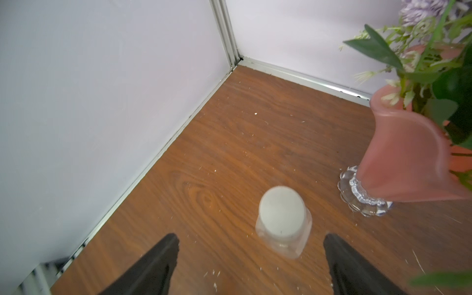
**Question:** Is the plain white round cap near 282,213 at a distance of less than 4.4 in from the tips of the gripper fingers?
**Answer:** Yes.

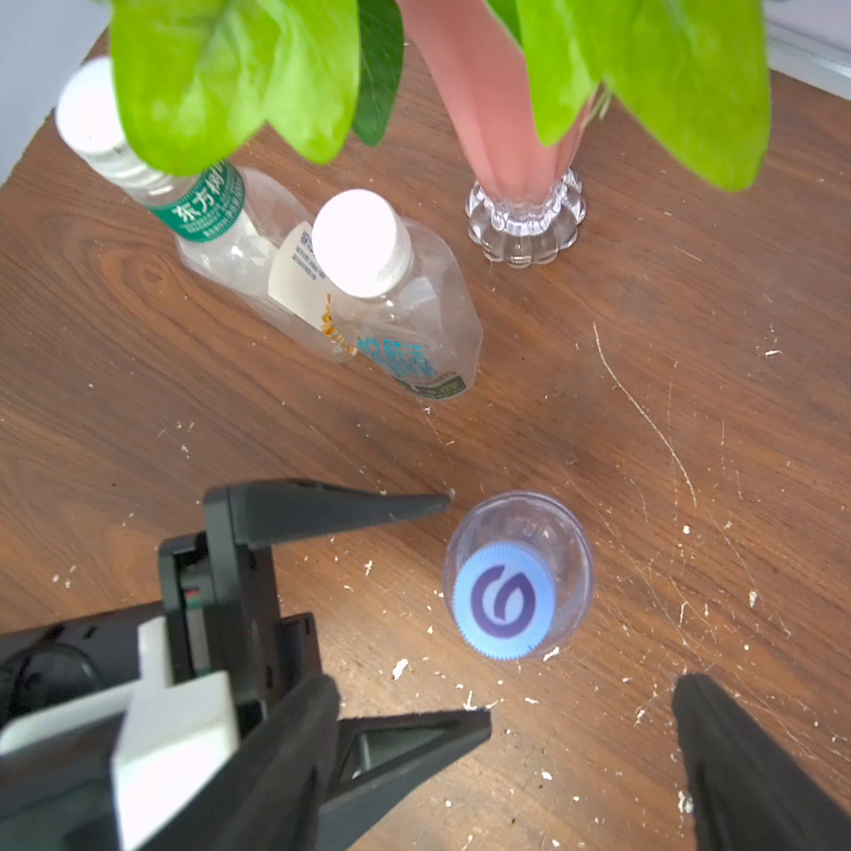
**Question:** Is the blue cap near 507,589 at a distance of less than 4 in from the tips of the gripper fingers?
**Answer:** Yes.

